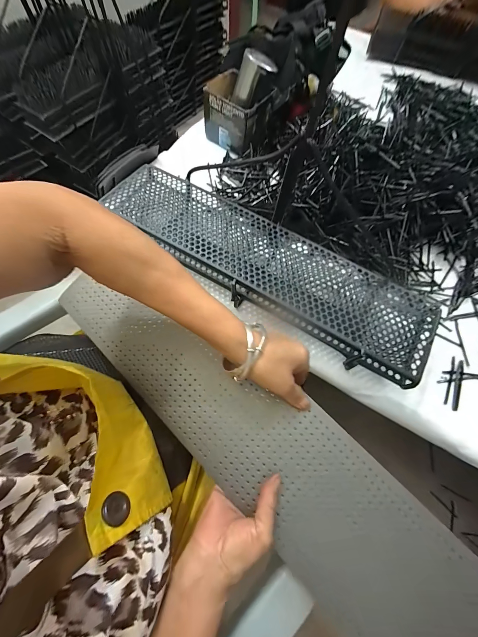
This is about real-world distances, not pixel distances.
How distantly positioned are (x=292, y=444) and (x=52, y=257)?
30.0cm

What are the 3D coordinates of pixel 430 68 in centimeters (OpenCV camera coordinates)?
(57.6, -75.1, 73.7)

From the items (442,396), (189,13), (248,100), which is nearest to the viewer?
(442,396)

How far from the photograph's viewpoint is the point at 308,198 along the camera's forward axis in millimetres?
511

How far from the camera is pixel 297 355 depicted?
10.19 inches

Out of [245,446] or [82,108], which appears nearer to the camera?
[245,446]

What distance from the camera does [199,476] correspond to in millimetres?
353

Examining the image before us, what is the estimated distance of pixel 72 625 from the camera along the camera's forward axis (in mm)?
167

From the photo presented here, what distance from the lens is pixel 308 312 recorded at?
38.2 cm

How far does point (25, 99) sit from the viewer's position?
72.7 cm

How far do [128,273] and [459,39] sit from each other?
1114mm

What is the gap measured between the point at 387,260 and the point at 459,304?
0.164 m

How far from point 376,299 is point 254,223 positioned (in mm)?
242

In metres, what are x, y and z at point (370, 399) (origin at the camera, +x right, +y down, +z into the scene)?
(0.226, 0.140, 0.421)

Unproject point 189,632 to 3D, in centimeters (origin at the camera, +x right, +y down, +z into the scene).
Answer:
(-4.2, 26.3, 20.3)

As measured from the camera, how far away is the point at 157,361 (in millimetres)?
307

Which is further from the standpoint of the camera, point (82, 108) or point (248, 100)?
point (82, 108)

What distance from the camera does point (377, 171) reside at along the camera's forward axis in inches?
19.53

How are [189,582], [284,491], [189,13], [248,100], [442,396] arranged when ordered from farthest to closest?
[189,13] → [248,100] → [442,396] → [284,491] → [189,582]

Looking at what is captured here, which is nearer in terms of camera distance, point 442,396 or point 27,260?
point 27,260

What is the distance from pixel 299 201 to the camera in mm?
516

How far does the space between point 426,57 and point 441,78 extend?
0.087 metres

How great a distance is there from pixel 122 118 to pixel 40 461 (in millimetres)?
1194
